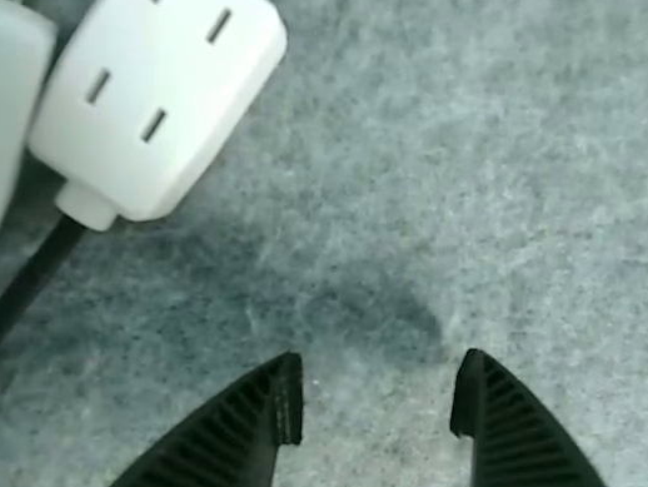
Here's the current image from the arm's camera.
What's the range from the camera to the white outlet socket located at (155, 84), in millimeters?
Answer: The camera is 111 mm from the white outlet socket located at (155, 84).
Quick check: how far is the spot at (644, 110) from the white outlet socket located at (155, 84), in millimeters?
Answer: Close to 107 mm.
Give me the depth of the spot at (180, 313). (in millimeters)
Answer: It's 135 mm away.
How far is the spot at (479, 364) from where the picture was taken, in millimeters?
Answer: 116 mm, roughly.
